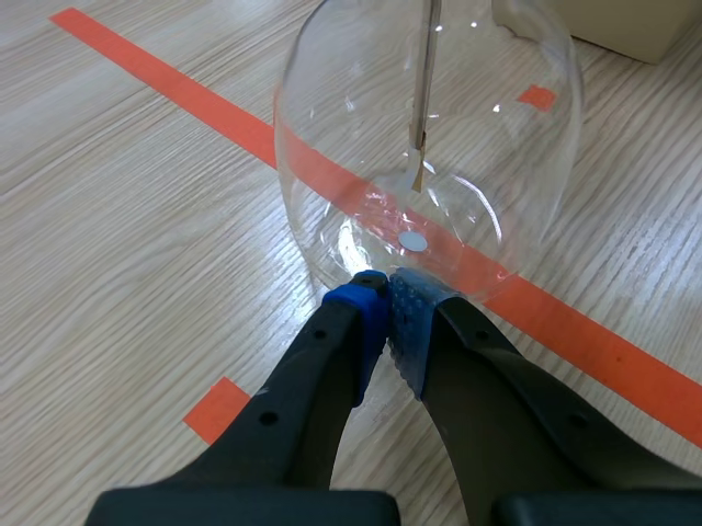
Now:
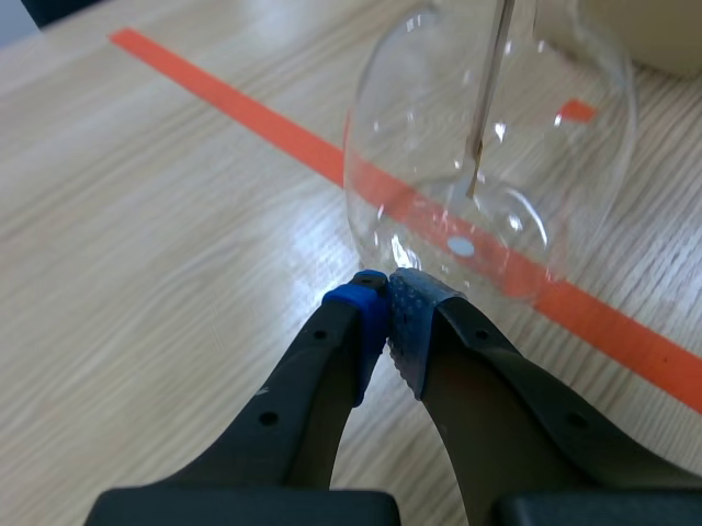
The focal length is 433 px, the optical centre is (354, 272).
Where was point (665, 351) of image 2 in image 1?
[618, 350]
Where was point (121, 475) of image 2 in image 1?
[42, 496]
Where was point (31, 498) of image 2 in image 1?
out of view
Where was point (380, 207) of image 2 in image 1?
[328, 201]
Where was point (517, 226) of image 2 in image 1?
[472, 219]
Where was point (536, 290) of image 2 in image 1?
[489, 288]
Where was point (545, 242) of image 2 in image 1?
[499, 237]
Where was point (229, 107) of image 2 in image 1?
[177, 94]
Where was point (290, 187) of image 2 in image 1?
[236, 180]
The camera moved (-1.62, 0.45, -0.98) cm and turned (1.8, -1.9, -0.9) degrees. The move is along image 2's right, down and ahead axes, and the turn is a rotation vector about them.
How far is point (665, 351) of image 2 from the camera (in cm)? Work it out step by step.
Same point in image 1: (618, 350)
Lens distortion: small
Corrected for the turn = (618, 350) rotated by (-1.8, 1.9, 0.9) degrees = (638, 370)
Disparity in x = 638 - 665 = -27 px
Pixels from centre = 638 - 354 = 284 px
Depth = (focal length * move right - pixels from centre * move ahead) / disparity = (433 * (-1.62) - 284 * (-0.98)) / (-27) = (-701.46 - (-278.32)) / (-27) = -423.14 / (-27) = 15.7 cm
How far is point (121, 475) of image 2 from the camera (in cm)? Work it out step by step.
Same point in image 1: (42, 496)
Lens distortion: small
Corrected for the turn = (42, 496) rotated by (-1.8, 1.9, 0.9) degrees = (55, 503)
Disparity in x = 55 - 121 = -66 px
Pixels from centre = 55 - 354 = -299 px
Depth = (focal length * move right - pixels from centre * move ahead) / disparity = (433 * (-1.62) - (-299) * (-0.98)) / (-66) = (-701.46 - 293.02) / (-66) = -994.48 / (-66) = 15.1 cm
